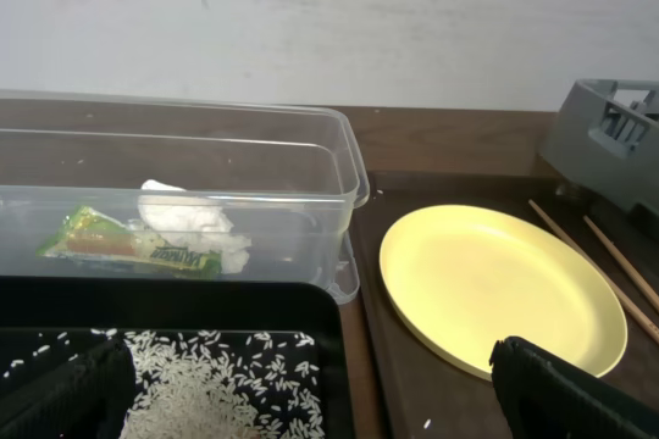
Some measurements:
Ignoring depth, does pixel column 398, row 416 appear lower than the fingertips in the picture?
Yes.
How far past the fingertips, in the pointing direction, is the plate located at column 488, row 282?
Roughly 0.202 metres.
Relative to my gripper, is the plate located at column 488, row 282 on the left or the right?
Right.
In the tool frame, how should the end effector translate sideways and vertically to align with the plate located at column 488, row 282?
Right: 0.148 metres, down: 0.119 metres.
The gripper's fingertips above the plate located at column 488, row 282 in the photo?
No.
